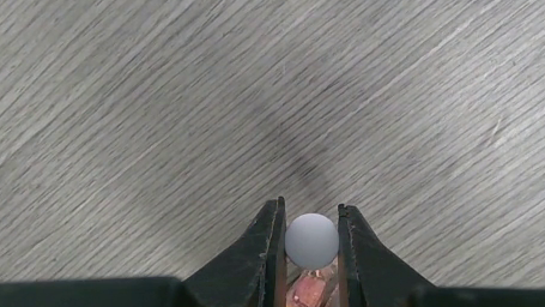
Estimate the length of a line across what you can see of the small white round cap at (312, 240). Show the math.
Actual span ≈ 1.5 cm
Opposite edges: (312, 214), (312, 269)
Span in pixels = 269 − 214 = 55 px
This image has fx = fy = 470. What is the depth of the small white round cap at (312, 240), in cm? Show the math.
Distance from the camera = focal length × actual span ÷ span in pixels = 470 × 1.5 ÷ 55 = 12.8 cm
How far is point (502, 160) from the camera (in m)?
0.165
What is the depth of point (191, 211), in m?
0.174
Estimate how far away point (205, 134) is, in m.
0.168
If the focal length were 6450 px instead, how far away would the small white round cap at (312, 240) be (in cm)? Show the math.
Distance from the camera = focal length × actual span ÷ span in pixels = 6450 × 1.5 ÷ 55 = 175.9 cm
